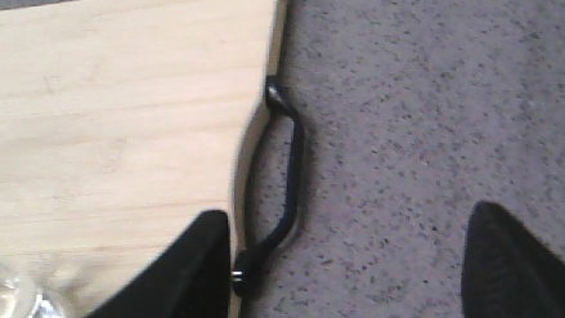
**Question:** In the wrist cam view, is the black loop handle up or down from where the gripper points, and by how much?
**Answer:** Target offset 8.7 centimeters down.

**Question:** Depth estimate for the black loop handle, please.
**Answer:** 25.5 centimeters, roughly.

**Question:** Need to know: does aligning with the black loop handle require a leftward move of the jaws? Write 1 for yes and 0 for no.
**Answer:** 1

